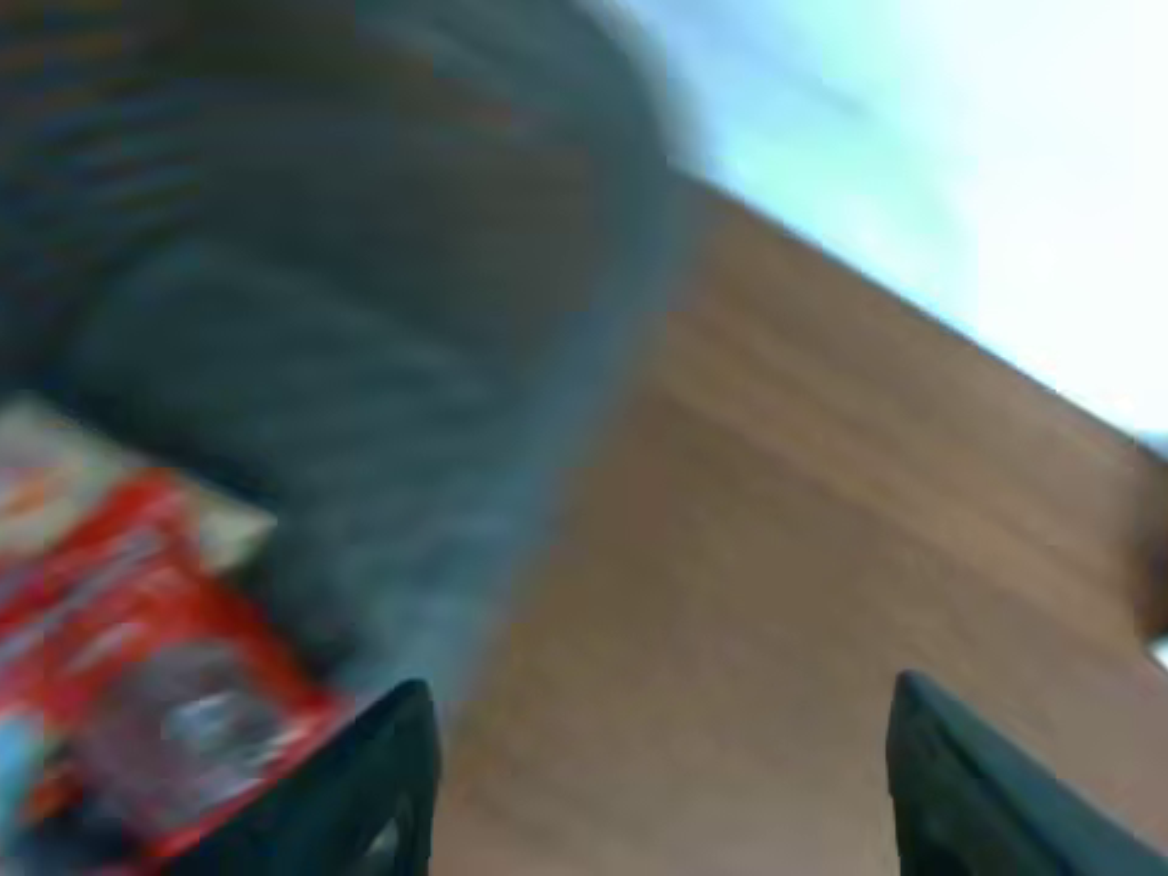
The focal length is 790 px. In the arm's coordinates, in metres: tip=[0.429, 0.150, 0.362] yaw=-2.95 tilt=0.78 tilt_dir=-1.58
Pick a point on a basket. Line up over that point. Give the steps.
Basket: pixel (375, 317)
Going straight down, the gripper lands at: (534, 690)
Gap right in the picture ≈ -0.102 m
Gap up in the picture ≈ 0.199 m
Picture right, in the arm's axes = (cos(yaw), sin(yaw)) = (cos(-2.95), sin(-2.95)) = (-0.982, -0.190)
Picture up, in the arm's axes = (-sin(yaw), cos(yaw)) = (0.190, -0.982)
Move = gap right × picture right + gap up × picture up = -0.102 × (-0.982, -0.190) + 0.199 × (0.190, -0.982) = (0.138, -0.176) m
Target = tip + move = (0.429, 0.150) + (0.138, -0.176) = (0.567, -0.026) m
Distance to move = √(0.138² + (-0.176)²) = 0.224 m
Lined up to begin with (within 0.02 m)? 0.224 ≥ 0.02, so no
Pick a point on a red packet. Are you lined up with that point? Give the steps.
Red packet: pixel (120, 646)
Going straight down, the gripper lands at: (534, 690)
Gap right in the picture ≈ -0.185 m
Gap up in the picture ≈ 0.016 m
Picture right, in the arm's axes = (cos(yaw), sin(yaw)) = (cos(-2.95), sin(-2.95)) = (-0.982, -0.190)
Picture up, in the arm's axes = (-sin(yaw), cos(yaw)) = (0.190, -0.982)
Move = gap right × picture right + gap up × picture up = -0.185 × (-0.982, -0.190) + 0.016 × (0.190, -0.982) = (0.185, 0.019) m
Target = tip + move = (0.429, 0.150) + (0.185, 0.019) = (0.614, 0.169) m
Distance to move = √(0.185² + 0.019²) = 0.186 m
Lined up (within 0.02 m)? 0.186 ≥ 0.02, so no
